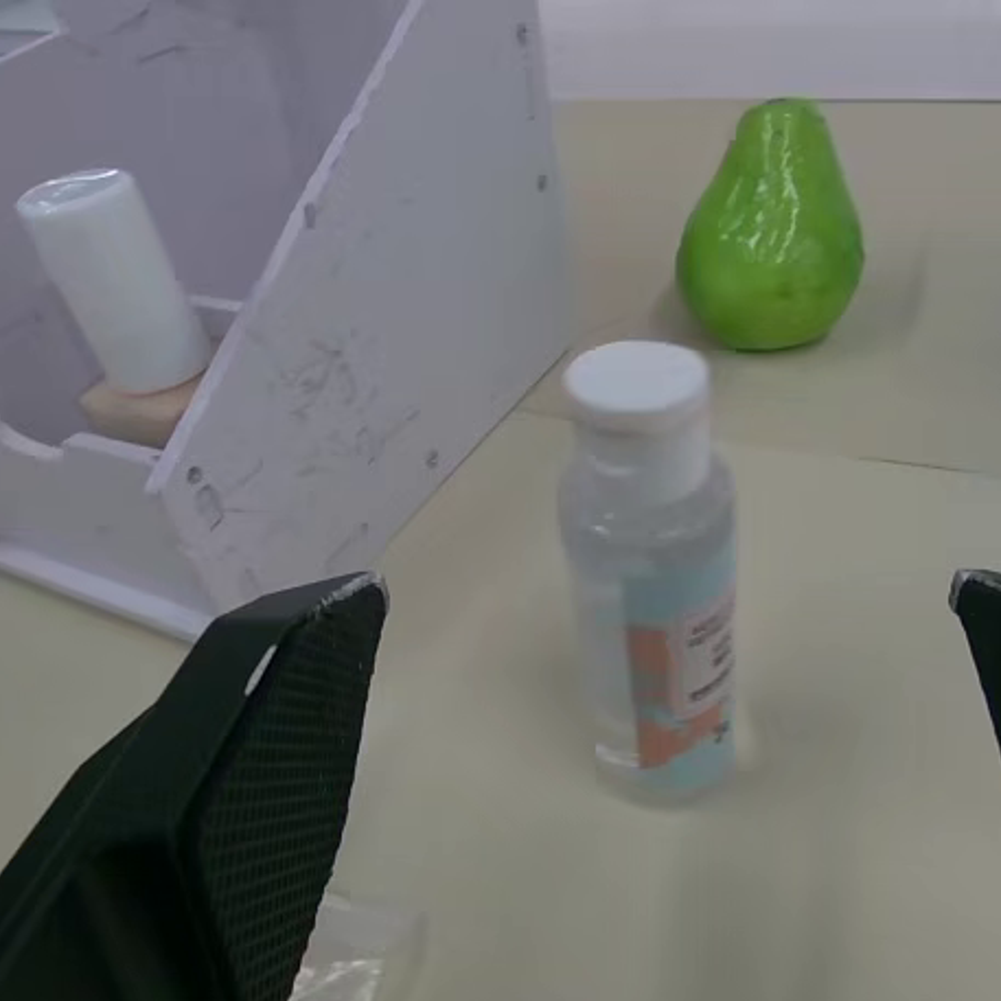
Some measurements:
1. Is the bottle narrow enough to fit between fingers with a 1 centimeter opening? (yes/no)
no
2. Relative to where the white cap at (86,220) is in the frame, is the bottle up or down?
down
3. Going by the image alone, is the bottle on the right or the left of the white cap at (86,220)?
right
